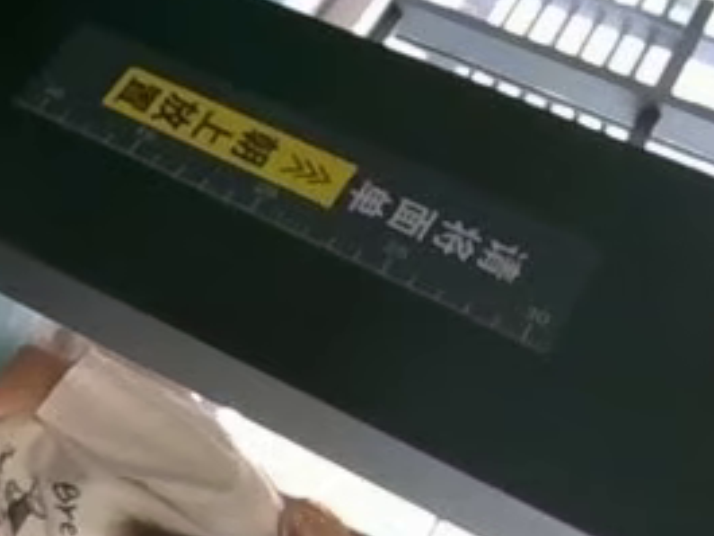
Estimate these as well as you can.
<question>How far are the spot at (66, 168) and the spot at (534, 483) from each other? I need it in mm. Digits only.</question>
<answer>182</answer>
<question>Is the spot at (534, 483) more than 200 mm from where the picture was taken? (Y/N)</question>
<answer>Y.</answer>
<question>Distance of the spot at (545, 486) relative to the spot at (693, 327)? I need it in mm. Digits only.</question>
<answer>74</answer>
<question>What's the straight distance from the spot at (136, 176) over to the spot at (550, 472)? I need it in mm. Digits only.</question>
<answer>163</answer>
<question>Depth reading at the spot at (136, 176)? I need it in mm. Digits only.</question>
<answer>394</answer>
